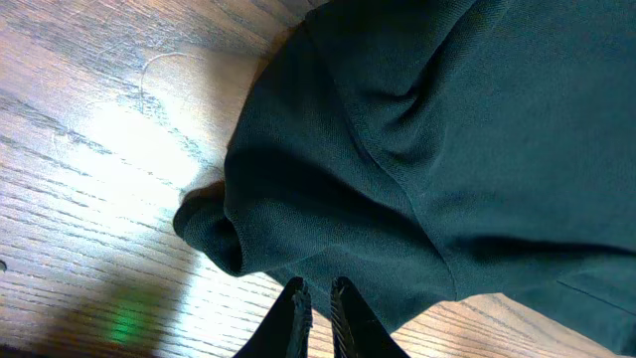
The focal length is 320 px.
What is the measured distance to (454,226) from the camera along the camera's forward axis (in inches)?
8.21

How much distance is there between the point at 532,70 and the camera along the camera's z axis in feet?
0.594

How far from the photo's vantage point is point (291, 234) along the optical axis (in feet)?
0.513

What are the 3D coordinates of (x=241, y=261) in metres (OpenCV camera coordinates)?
(-0.038, 0.040, 0.158)

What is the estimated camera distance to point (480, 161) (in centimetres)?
19.8

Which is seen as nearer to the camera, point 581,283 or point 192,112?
point 192,112

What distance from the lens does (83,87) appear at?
0.435 feet

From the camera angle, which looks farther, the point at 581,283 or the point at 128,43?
the point at 581,283

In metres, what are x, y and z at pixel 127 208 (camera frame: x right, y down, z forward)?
(-0.092, 0.014, 0.154)

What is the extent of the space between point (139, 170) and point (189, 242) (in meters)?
0.042

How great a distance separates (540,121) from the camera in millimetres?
200

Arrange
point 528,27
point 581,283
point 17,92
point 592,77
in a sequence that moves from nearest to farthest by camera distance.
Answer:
point 17,92
point 528,27
point 592,77
point 581,283

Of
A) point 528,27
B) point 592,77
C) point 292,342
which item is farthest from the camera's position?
point 592,77

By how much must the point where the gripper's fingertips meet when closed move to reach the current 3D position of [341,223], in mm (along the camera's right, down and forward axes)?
(12, -11, 72)

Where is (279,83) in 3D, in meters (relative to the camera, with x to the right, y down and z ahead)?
(-0.019, -0.045, 0.150)

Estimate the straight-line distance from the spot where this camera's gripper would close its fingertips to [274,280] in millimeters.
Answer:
103

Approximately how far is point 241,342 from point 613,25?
11.23 inches

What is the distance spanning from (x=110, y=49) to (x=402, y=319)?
0.748 feet

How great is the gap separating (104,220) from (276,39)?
0.118 meters

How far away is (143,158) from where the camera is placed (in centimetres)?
14.8

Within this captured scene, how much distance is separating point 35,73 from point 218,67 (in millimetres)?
70

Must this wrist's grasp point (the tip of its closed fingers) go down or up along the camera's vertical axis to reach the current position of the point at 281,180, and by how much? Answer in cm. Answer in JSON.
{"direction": "up", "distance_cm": 3.3}

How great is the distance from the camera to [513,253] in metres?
0.229

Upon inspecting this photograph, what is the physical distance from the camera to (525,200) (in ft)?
0.725

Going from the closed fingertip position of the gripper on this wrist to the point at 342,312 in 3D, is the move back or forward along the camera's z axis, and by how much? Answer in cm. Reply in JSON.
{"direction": "back", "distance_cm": 2.3}

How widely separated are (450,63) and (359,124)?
5.5 centimetres
